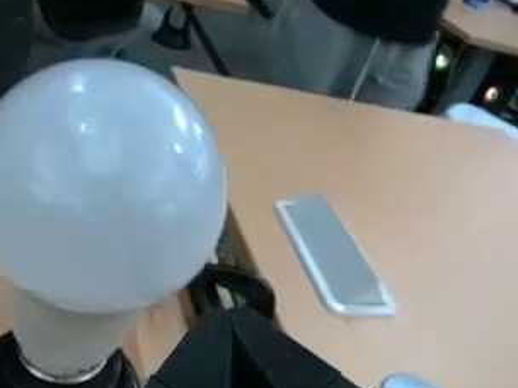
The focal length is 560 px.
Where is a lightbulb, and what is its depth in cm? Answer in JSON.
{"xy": [97, 199], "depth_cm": 11.8}
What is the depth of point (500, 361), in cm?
55.3
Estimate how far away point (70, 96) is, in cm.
12.4
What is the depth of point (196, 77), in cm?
91.0
